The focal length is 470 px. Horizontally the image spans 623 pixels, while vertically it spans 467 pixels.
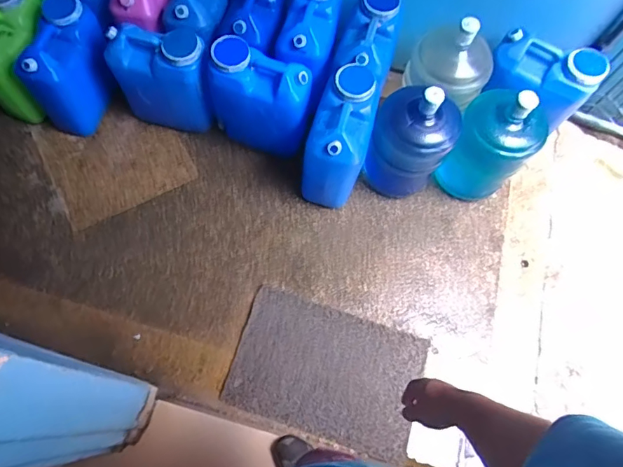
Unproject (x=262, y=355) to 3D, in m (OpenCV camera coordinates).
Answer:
(-0.160, 0.390, 1.500)

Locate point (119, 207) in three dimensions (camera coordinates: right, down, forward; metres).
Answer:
(-0.693, -0.093, 1.639)

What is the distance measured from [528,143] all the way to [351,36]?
639mm

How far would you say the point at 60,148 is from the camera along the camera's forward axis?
1679 mm

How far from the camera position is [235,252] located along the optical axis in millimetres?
1622

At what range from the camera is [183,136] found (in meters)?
1.739

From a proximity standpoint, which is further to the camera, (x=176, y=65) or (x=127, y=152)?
(x=127, y=152)

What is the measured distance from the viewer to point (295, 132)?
1.530 meters

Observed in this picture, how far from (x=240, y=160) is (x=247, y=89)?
0.329 meters

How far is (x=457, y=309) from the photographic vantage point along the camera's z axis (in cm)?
162.0

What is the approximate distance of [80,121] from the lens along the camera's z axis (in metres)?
1.635

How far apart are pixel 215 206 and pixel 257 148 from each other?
0.265 m

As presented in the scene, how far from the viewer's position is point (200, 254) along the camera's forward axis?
161.0 cm

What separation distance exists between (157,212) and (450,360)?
1120 mm

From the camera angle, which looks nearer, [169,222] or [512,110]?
[512,110]

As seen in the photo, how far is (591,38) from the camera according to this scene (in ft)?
4.944

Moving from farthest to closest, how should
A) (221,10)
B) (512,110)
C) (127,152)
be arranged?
(127,152), (221,10), (512,110)

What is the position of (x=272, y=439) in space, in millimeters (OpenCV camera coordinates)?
(-109, 561, 1282)

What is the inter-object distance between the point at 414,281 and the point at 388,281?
0.089 metres

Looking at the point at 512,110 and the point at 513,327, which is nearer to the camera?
the point at 512,110

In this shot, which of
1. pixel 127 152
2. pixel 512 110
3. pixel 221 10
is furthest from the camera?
pixel 127 152

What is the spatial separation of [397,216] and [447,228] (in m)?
0.179

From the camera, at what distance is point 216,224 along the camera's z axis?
1.650 meters
